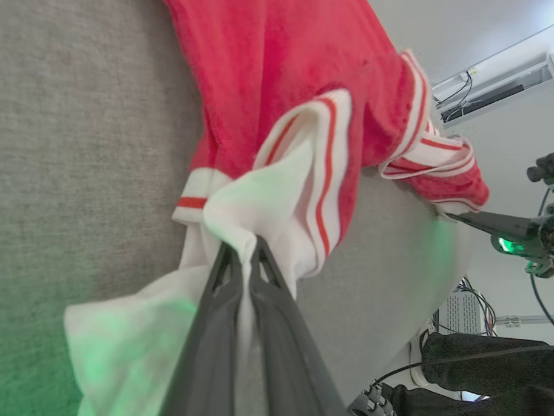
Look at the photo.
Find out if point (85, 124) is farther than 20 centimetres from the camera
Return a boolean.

false

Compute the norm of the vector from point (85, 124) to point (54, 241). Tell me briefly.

3.9 centimetres or so.

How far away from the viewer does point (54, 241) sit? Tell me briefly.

8.4 centimetres or so.

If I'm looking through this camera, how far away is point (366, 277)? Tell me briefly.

Somewhere near 22.3 centimetres.

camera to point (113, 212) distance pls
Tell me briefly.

Maybe 9.7 centimetres.

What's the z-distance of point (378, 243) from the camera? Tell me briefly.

Roughly 24.1 centimetres.

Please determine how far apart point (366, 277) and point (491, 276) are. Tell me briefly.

My estimate is 132.7 centimetres.

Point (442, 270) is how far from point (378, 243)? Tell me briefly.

It comes to 16.9 centimetres.

